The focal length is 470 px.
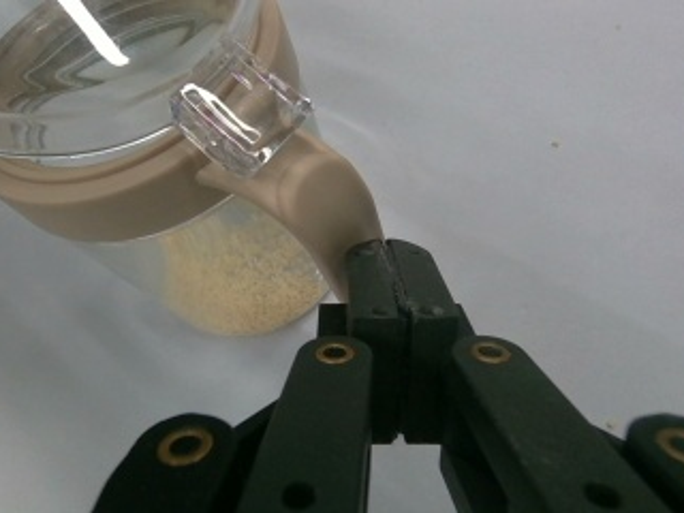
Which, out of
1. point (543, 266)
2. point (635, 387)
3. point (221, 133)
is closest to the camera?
point (221, 133)

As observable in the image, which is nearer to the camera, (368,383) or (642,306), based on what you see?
(368,383)

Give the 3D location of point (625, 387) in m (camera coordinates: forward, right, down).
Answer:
(0.140, 0.087, 0.040)

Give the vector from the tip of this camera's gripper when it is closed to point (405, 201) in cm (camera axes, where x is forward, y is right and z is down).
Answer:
(7.4, 1.5, -2.8)

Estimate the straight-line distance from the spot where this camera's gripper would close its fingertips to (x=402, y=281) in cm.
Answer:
2.7

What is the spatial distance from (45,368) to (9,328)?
30 mm

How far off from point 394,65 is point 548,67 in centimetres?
6.9

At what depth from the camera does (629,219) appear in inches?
6.46

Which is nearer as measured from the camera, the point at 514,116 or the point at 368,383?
the point at 368,383

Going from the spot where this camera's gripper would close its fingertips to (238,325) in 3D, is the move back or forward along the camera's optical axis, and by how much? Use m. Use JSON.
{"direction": "forward", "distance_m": 0.059}

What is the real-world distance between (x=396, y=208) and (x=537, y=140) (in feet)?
0.211

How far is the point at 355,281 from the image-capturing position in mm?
84

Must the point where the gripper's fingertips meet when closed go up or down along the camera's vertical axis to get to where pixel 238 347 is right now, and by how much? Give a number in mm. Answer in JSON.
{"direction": "down", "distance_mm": 27}

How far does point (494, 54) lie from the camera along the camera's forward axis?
21.3 centimetres

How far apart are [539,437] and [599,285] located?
0.121 metres

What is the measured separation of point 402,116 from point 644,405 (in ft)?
0.468

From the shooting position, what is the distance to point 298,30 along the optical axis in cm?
24.8

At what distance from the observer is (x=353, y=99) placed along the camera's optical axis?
21.8 cm

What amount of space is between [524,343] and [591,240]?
0.046 m

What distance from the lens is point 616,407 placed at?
138 millimetres

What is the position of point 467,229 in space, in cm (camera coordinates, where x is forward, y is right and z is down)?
(17.5, 4.7, -1.0)

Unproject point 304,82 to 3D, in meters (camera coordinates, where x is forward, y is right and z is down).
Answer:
(0.230, -0.018, -0.086)

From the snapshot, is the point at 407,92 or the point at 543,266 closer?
the point at 543,266

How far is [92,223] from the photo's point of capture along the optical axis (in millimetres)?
94

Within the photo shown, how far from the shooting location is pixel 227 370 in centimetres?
16.9

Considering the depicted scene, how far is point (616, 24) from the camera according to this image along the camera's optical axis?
20.7 cm

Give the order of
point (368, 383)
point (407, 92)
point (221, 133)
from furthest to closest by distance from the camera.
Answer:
point (407, 92) > point (221, 133) > point (368, 383)
